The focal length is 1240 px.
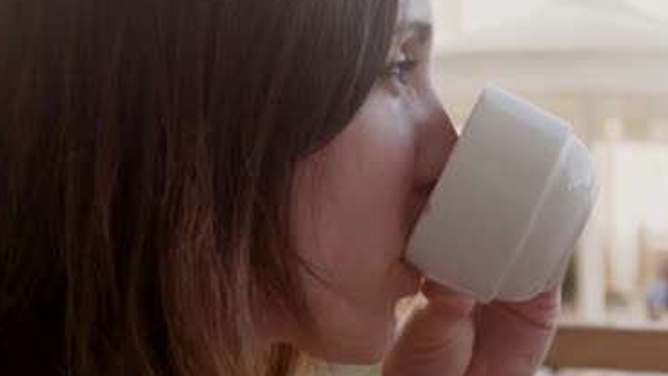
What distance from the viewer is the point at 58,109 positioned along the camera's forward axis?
701 mm

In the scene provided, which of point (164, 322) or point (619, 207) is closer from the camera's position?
point (164, 322)

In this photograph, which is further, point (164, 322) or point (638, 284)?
point (638, 284)

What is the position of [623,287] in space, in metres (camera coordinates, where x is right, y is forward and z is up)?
(2.45, 10.33, -0.85)

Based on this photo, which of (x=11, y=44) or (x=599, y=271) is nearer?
(x=11, y=44)

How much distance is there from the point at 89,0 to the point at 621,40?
4657mm

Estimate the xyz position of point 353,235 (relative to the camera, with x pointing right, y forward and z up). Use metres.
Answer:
(0.01, 0.76, -0.03)

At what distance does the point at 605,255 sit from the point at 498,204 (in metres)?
10.1

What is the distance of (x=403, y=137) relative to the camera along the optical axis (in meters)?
0.77

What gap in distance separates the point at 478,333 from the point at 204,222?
462 mm

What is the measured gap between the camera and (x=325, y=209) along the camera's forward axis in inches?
29.2

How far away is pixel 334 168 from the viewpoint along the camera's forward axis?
0.74 m

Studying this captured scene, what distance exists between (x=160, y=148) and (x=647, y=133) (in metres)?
10.2

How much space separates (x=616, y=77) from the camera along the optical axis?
4971 millimetres

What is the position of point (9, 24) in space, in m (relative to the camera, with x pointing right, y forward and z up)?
(-0.19, 0.72, 0.09)

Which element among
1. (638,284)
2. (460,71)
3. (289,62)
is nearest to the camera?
(289,62)

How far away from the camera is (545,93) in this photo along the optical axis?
5.04 meters

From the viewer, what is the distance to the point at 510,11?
11.1 m

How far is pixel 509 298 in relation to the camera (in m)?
0.84

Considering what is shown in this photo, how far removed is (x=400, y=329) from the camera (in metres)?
1.09

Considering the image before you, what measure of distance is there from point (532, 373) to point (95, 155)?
1.73 feet

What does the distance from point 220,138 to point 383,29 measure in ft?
0.38

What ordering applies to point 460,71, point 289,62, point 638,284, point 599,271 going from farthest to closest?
1. point 638,284
2. point 599,271
3. point 460,71
4. point 289,62
